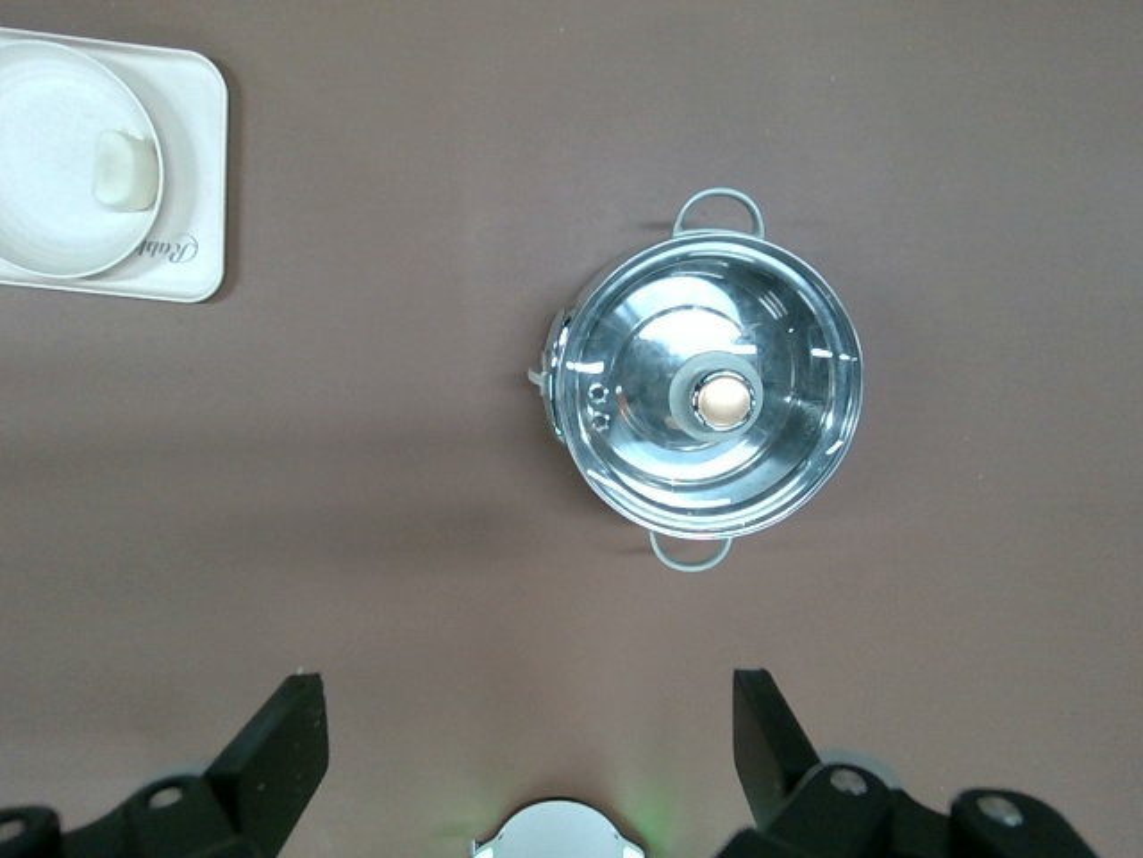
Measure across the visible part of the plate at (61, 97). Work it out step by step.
Physical size ≈ 19.4 cm
Edges: (81, 54), (81, 276)
Size in the image = 276 - 54 = 222 px
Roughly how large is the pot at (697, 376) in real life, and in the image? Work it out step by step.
Physical size ≈ 24.6 cm
Edges: (588, 484), (827, 284)
Size in the image = √((827 - 588)² + (484 - 284)²) = 312 px
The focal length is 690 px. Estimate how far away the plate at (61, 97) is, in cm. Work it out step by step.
Depth = focal length · physical size / size in the image = 690 · 19.4 / 222 = 60.3 cm
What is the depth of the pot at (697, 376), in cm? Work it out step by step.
Depth = focal length · physical size / size in the image = 690 · 24.6 / 312 = 54.4 cm
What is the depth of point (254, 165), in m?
0.634
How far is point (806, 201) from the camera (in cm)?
64.9
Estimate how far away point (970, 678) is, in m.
0.734
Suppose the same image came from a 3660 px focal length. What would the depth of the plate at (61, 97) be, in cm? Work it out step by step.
Depth = focal length · physical size / size in the image = 3660 · 19.4 / 222 = 319.8 cm
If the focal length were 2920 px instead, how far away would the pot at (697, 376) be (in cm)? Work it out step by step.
Depth = focal length · physical size / size in the image = 2920 · 24.6 / 312 = 230.2 cm
